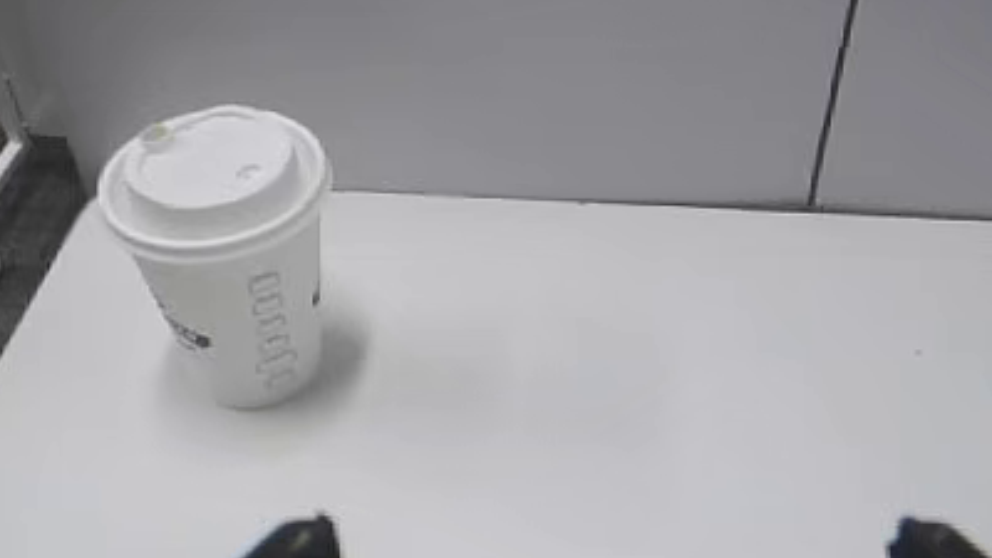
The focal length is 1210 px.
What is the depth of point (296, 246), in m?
0.485
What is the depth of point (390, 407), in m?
0.536
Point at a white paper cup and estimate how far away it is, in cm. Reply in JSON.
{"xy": [212, 199], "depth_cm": 47.1}
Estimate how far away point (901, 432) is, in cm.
53.9
